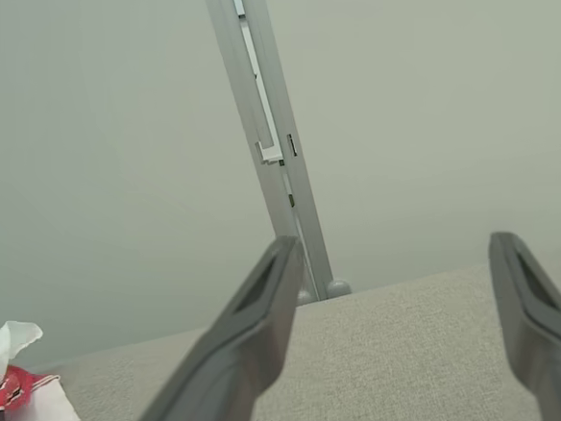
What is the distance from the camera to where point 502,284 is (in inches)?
3.49

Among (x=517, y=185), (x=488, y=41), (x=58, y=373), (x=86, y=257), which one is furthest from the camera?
(x=86, y=257)

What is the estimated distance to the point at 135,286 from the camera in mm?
831

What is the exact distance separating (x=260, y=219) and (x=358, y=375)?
1.460ft

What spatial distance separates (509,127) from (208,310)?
58.0cm

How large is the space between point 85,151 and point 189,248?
0.209 meters

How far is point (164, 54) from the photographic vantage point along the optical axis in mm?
717

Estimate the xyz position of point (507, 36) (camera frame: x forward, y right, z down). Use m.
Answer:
(0.662, 0.338, -0.265)

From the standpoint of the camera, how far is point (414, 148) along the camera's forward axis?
73.2cm

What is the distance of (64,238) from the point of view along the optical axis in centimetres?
81.6

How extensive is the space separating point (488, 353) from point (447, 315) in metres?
0.066

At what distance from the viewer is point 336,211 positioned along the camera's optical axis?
778mm

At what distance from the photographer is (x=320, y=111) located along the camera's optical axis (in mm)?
729

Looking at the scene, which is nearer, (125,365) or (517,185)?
(125,365)

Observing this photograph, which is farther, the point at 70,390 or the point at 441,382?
the point at 70,390

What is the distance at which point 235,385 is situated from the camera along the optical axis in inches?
3.01

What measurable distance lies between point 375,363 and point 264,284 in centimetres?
30.1

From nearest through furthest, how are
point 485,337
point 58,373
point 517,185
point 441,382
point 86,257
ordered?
point 441,382, point 485,337, point 58,373, point 517,185, point 86,257

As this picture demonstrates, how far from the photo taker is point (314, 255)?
0.806 m

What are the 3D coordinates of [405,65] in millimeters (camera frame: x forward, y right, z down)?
(694, 187, -219)

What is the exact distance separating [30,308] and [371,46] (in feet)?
2.262

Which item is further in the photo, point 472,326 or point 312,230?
point 312,230

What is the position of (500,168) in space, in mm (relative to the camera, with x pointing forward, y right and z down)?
(726, 356, -69)
